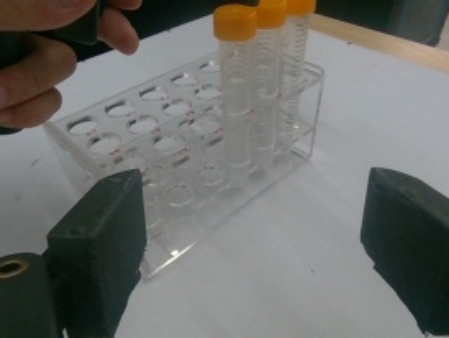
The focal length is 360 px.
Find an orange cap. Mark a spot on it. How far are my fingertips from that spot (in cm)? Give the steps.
Where the fingertips would meet: at (257, 217), depth ≈ 11.2 cm
Orange cap: at (233, 17), depth ≈ 16.5 cm
Forward = object depth - fingertip depth = 16.5 - 11.2 = 5.3 cm
Right of the fingertips ≈ -0.7 cm
Down from the fingertips ≈ -9.0 cm
Straight-line distance = √(forward² + right² + down²) = √(5.3² + (-0.7)² + (-9.0)²) = 10.5 cm
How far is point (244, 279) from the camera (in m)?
0.206
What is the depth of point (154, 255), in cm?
21.1
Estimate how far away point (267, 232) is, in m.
0.229
